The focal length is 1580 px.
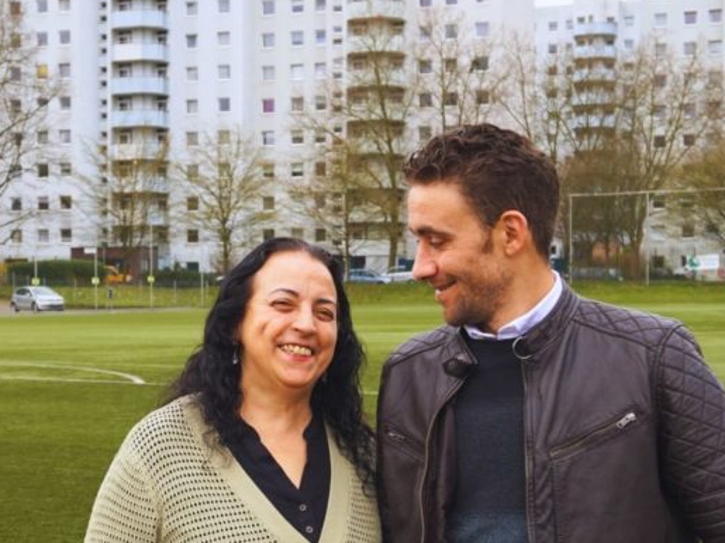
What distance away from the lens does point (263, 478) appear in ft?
9.27

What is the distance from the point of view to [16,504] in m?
10.4

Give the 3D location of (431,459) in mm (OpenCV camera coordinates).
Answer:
(115, 315, 2663)

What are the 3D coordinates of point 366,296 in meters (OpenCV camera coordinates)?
(0.16, 1.06, 67.99)

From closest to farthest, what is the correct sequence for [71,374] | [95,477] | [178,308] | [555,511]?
[555,511]
[95,477]
[71,374]
[178,308]

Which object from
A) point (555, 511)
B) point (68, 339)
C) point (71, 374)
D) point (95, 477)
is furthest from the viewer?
point (68, 339)

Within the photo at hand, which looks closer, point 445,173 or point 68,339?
point 445,173

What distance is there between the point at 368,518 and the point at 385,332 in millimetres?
32649

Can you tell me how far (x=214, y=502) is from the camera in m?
2.75

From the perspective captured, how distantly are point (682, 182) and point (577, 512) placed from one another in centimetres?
7506

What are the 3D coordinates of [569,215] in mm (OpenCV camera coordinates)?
(8170, -2175, 64527)

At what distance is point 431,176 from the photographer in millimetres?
2734

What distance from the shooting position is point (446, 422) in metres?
2.66

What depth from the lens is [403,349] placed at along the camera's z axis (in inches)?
113

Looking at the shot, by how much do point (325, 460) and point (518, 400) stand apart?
17.3 inches

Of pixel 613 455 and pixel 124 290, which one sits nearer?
pixel 613 455

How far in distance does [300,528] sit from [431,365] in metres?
0.38

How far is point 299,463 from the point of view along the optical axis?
9.48 feet

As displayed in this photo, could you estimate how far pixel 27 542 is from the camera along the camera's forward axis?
9.04 m

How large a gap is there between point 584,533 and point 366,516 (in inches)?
18.5

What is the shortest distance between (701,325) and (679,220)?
118 ft

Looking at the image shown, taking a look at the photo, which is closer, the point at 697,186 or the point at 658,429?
the point at 658,429

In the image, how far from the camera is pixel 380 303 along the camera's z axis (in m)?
66.2
